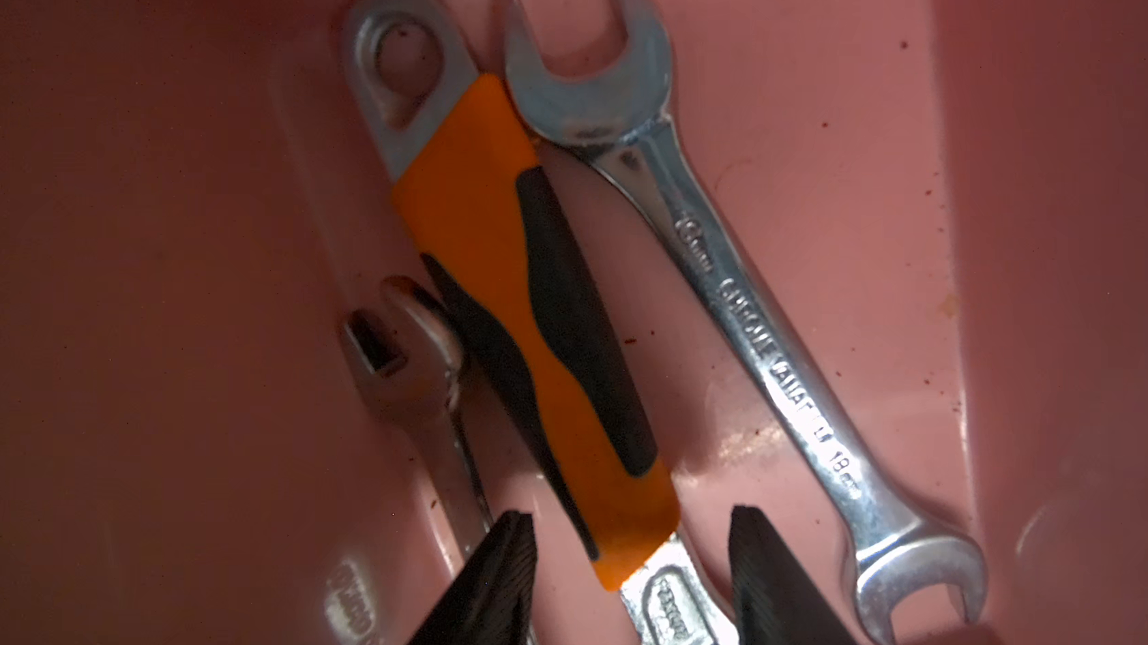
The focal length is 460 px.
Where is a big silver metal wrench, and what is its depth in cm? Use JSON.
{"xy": [604, 115], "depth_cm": 9.1}
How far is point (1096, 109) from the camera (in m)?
0.072
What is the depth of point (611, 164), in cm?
9.4
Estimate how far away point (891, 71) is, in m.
0.097
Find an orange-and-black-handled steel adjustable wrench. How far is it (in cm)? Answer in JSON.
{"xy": [476, 203], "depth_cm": 8.7}
